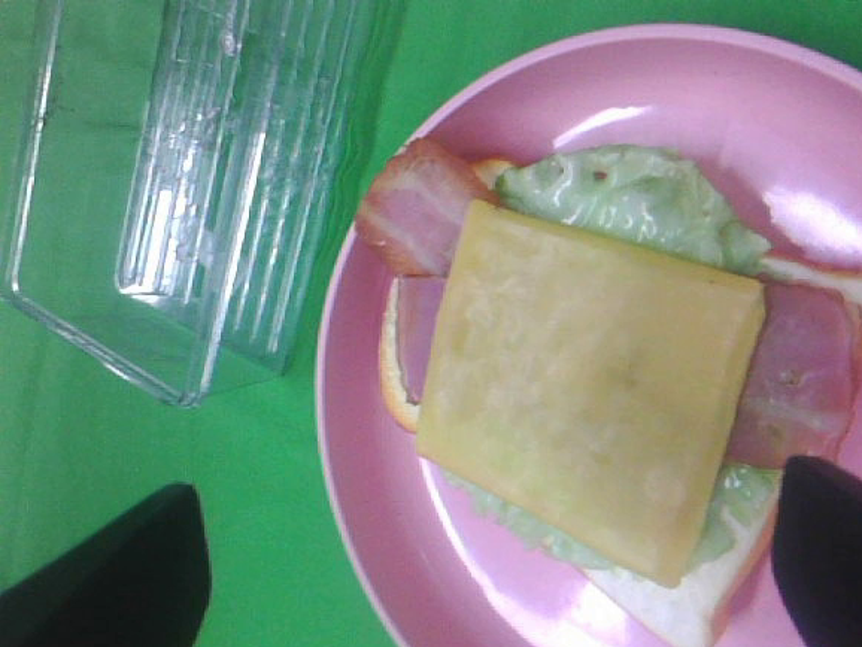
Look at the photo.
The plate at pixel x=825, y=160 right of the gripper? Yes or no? Yes.
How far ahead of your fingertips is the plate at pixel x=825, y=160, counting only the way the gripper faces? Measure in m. Approx. 0.090m.
